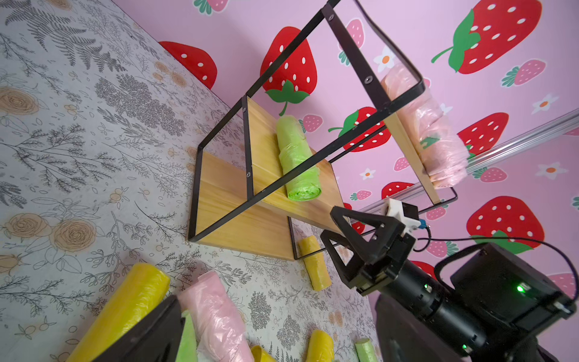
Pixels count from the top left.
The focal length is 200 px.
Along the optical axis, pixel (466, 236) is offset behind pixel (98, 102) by 358 mm.
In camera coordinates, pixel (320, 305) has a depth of 524 mm.
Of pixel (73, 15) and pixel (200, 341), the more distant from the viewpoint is pixel (73, 15).
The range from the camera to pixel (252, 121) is 331 mm.
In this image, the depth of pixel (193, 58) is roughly 537 mm.
